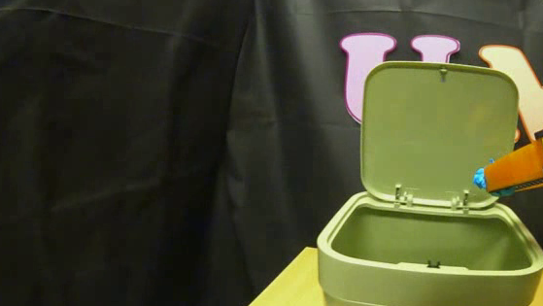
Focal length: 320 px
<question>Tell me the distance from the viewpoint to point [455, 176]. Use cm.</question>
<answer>32.3</answer>
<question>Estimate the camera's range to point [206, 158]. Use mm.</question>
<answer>862</answer>
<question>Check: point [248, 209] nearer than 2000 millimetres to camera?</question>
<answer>yes</answer>
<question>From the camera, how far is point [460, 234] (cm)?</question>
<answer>32.8</answer>
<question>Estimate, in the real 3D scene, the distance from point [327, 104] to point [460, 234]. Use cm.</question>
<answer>57.6</answer>
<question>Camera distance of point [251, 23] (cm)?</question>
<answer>89.4</answer>
